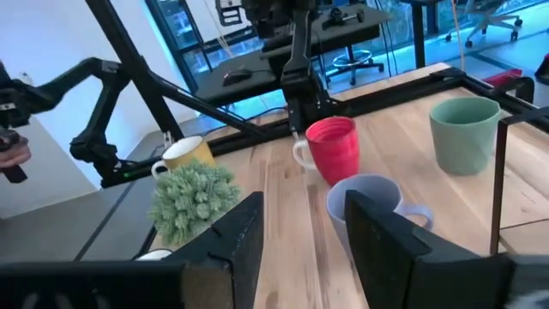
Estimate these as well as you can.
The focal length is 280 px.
Which way should the handle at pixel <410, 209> slide to reach the nearer side edge of the photo, left or right? Answer: Right
Suppose the red mug at pixel <336, 145> leans over sideways onto the teal green mug at pixel <464, 116>. Which side of the red mug at pixel <336, 145> should be propped, right or left, camera's view? Answer: Right
Listing the red mug at pixel <336, 145> and the teal green mug at pixel <464, 116> by position from left to right, someone accidentally reversed the order. Which ended up first, the teal green mug at pixel <464, 116> or the red mug at pixel <336, 145>? Answer: The teal green mug
When the gripper slides sideways to push the handle, which side of the gripper trails, right or left, from the camera's view? Answer: Left
Sorting by position in the frame with the lowest in the image listed first, which of the handle or the red mug at pixel <336, 145> comes first? Answer: The handle
